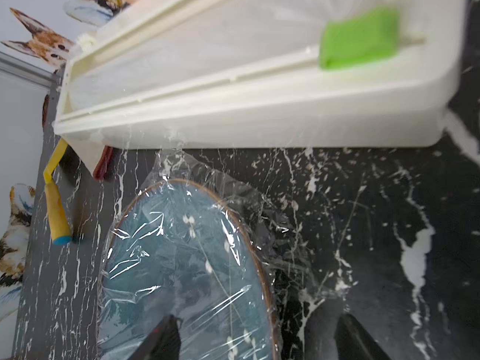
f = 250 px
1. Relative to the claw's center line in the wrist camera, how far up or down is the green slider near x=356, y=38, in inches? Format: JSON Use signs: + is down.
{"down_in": -3.6}
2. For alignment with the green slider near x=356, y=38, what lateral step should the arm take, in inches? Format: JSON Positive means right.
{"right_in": 1.1}
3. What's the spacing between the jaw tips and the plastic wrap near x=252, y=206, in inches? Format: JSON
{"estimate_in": 4.2}
